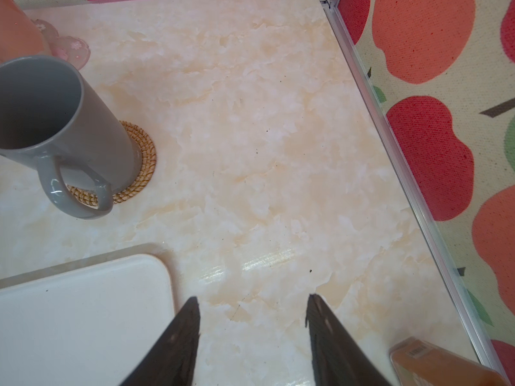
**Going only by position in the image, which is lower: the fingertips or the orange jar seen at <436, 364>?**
The orange jar seen at <436, 364>.

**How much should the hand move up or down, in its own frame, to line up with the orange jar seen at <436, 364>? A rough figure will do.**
Down: 0.13 metres.

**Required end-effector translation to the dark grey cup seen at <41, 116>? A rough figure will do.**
Left: 0.19 metres, then up: 0.05 metres, then forward: 0.14 metres.

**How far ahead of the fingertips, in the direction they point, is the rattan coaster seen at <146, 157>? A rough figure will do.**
0.20 metres.

